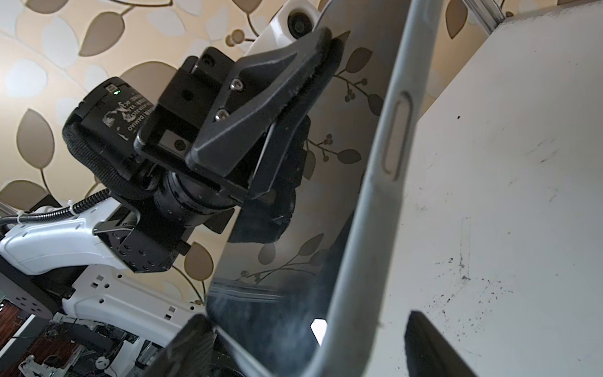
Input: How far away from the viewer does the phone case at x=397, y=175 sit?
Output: 6.5 cm
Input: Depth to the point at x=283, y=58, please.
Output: 15.3 cm
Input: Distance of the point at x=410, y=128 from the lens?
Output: 6.9 cm
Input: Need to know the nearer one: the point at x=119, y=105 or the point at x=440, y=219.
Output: The point at x=119, y=105
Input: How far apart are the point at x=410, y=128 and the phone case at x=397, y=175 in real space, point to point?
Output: 1.2 cm
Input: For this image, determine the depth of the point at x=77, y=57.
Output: 59.6 cm
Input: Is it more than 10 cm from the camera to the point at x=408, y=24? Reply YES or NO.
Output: NO
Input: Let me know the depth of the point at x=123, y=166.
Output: 22.7 cm
